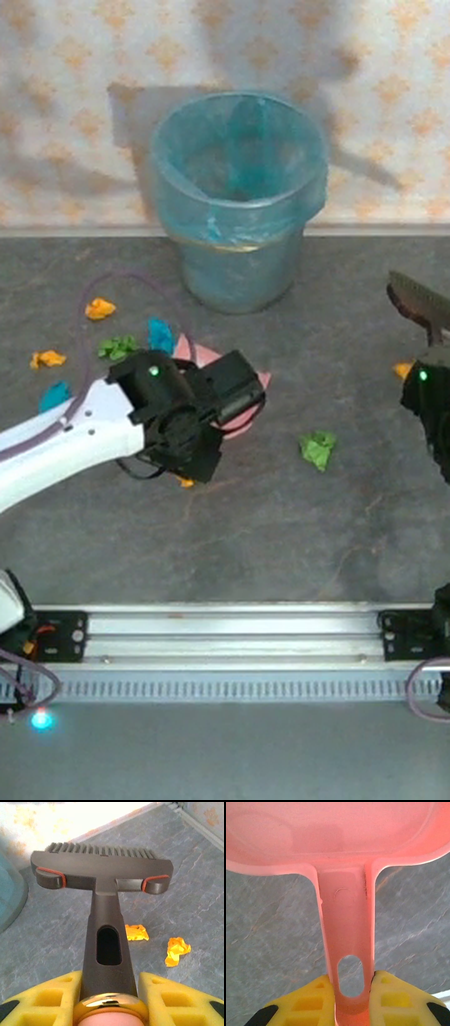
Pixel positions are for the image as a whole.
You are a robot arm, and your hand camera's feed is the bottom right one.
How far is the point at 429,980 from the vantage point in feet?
0.84

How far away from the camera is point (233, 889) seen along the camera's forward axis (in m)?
0.27

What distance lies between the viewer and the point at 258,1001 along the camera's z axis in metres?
0.32

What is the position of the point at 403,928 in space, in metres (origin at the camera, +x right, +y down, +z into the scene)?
(0.089, 0.020, 0.244)

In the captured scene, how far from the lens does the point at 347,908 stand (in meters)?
0.08

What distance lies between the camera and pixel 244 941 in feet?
0.96

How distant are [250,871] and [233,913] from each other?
0.25 m

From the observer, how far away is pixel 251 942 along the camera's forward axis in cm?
29.0

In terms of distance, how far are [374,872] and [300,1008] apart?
0.06 m

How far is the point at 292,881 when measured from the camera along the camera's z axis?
0.840ft

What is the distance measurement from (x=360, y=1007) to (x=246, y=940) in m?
0.25

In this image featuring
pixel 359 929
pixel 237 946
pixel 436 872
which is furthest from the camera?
pixel 237 946

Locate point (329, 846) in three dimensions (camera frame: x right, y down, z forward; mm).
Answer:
(-4, -37, 101)

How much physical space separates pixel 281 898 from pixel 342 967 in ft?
0.44

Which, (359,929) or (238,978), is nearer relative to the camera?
(359,929)

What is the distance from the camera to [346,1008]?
0.09 meters

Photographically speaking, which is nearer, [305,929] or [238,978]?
[305,929]

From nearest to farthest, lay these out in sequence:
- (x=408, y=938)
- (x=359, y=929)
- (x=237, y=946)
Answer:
(x=359, y=929), (x=408, y=938), (x=237, y=946)

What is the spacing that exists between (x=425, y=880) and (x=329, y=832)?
0.560 feet

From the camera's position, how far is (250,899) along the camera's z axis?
10.77 inches

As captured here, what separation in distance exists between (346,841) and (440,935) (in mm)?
204

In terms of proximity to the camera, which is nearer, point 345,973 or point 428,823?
point 428,823

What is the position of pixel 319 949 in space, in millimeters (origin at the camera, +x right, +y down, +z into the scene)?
(-27, 53, 273)
